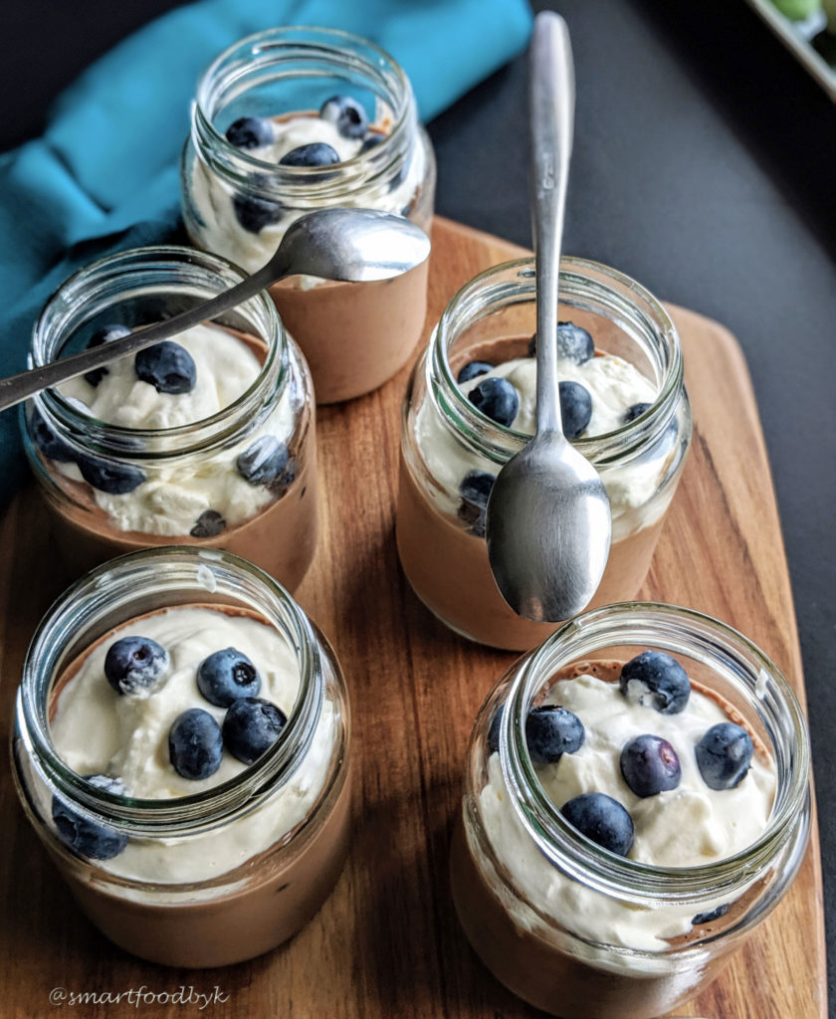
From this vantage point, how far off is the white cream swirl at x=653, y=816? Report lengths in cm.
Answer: 38.6 centimetres
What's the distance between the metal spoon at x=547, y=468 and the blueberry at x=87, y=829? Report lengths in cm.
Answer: 12.7 centimetres
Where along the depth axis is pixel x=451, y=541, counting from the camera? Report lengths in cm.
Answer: 44.2 centimetres
